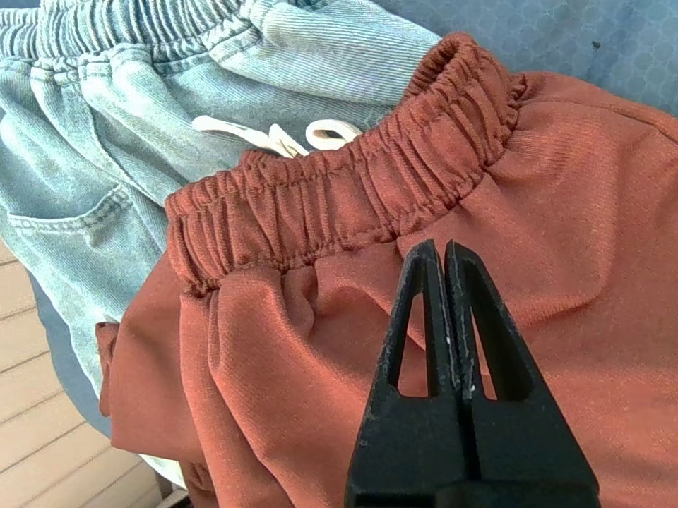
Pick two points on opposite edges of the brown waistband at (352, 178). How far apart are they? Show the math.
True span: about 14.3 cm
Endpoints: (181, 277), (523, 80)
Span in pixels = sqrt((523 - 181)^2 + (277 - 80)^2) = 395 px
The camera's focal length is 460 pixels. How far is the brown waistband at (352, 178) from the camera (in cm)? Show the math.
Distance from the camera = focal length * true span / span in pixels = 460 * 14.3 / 395 = 16.7 cm
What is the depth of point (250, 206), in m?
0.15
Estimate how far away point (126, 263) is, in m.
0.29
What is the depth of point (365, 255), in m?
0.15
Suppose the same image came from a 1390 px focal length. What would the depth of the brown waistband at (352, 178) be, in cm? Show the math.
Distance from the camera = focal length * true span / span in pixels = 1390 * 14.3 / 395 = 50.3 cm
